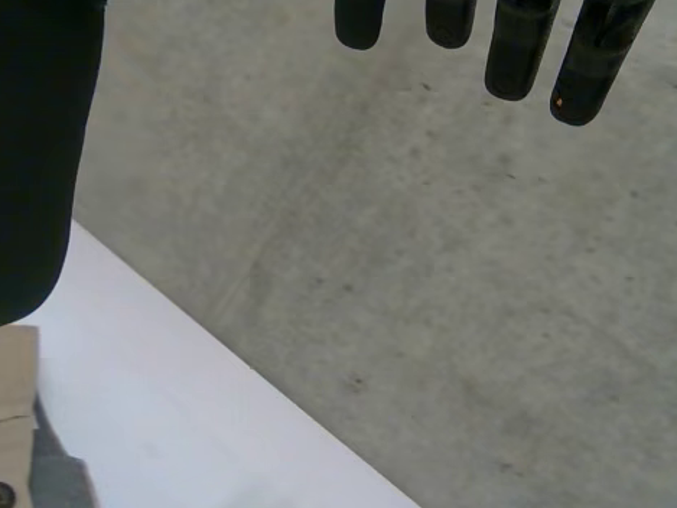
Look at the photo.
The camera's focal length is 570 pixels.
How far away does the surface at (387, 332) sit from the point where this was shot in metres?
0.710 m

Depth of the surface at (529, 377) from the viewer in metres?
0.661 m

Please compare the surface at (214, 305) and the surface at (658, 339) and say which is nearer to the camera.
the surface at (658, 339)

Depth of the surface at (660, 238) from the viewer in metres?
0.614 m

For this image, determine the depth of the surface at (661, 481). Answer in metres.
0.623 m

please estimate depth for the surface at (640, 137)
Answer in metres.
0.615 m

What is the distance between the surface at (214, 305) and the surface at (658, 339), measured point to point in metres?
0.546 m

